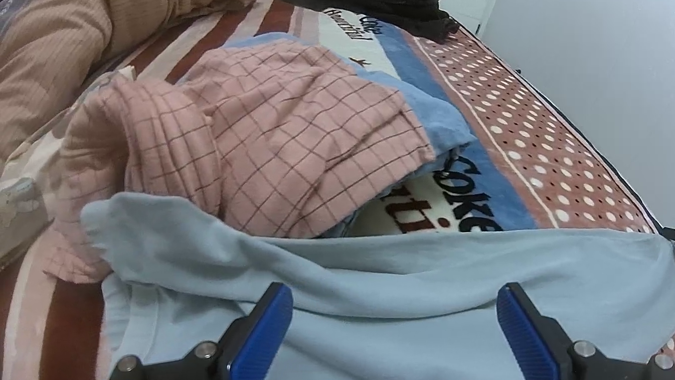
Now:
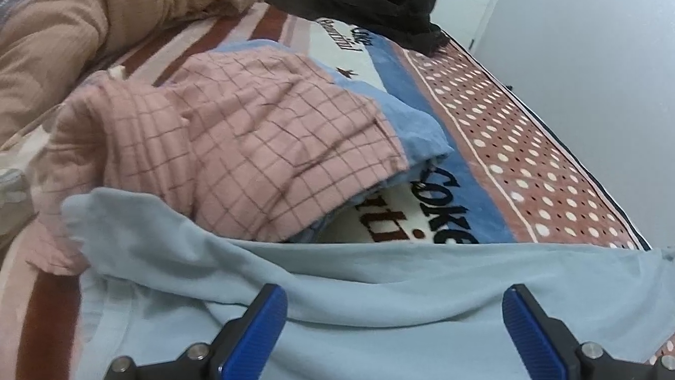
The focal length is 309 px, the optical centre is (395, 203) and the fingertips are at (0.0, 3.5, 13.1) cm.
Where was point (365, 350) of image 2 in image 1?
[399, 341]
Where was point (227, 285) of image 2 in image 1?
[260, 284]
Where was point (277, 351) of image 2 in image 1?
[313, 347]
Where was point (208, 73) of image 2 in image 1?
[226, 69]
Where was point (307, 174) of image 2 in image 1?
[338, 168]
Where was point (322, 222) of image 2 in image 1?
[353, 215]
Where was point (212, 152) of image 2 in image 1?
[238, 150]
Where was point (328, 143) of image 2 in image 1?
[357, 136]
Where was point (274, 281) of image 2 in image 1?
[306, 278]
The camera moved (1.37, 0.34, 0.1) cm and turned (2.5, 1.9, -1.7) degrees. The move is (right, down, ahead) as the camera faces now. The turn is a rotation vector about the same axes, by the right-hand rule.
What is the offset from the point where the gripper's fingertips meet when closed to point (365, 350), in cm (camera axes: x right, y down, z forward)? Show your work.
In image 1: (399, 341)
Lens distortion: too large to triangulate
Depth: about 18.4 cm
Right of the camera: about -2.0 cm
Down from the camera: about 9.6 cm
From the fingertips = (right, down, depth) - fingertips = (-2.0, 9.6, 18.4) - (0.0, 3.5, 13.1) = (-2.0, 6.1, 5.3) cm
Would the fingertips close on that exact spot? no
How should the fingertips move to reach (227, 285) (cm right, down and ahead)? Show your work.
In image 1: (260, 284)
Lens distortion: too large to triangulate
Depth: about 16.6 cm
Right of the camera: about -10.4 cm
Down from the camera: about 5.1 cm
From the fingertips = (right, down, depth) - fingertips = (-10.4, 5.1, 16.6) - (0.0, 3.5, 13.1) = (-10.4, 1.6, 3.5) cm
Would the fingertips close on that exact spot? no
